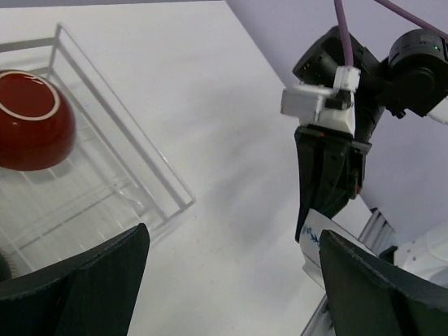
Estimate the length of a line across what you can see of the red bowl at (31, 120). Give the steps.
Real size ≈ 10.4 cm
Opposite edges: (31, 74), (31, 170)
Apparent size = 170 − 74 = 96 px
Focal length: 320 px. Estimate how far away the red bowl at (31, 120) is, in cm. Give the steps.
Depth = focal length × real size / apparent size = 320 × 10.4 / 96 = 34.7 cm
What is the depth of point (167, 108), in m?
0.581
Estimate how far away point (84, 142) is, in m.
0.462
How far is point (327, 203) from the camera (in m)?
0.362
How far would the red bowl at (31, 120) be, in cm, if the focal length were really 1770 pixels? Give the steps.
Depth = focal length × real size / apparent size = 1770 × 10.4 / 96 = 191.8 cm
